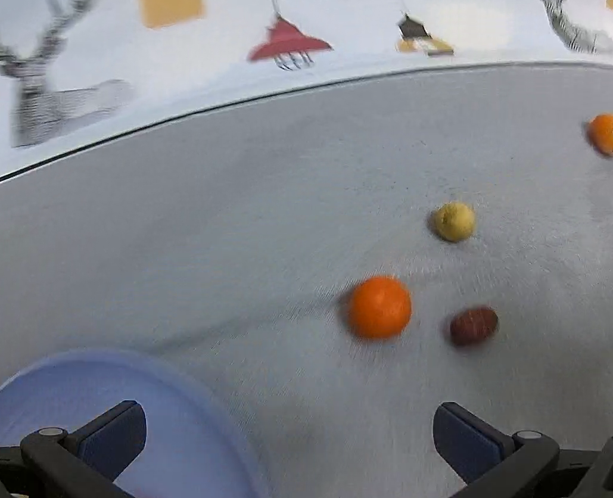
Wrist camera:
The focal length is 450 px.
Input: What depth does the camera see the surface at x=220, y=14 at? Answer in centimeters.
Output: 38.5
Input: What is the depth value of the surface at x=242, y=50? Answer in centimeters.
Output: 39.0
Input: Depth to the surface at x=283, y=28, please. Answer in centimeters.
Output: 39.7
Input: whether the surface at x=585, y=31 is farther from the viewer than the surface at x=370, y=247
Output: yep
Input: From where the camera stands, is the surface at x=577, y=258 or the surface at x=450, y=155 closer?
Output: surface at x=577, y=258
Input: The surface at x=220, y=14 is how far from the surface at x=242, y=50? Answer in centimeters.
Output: 4.7
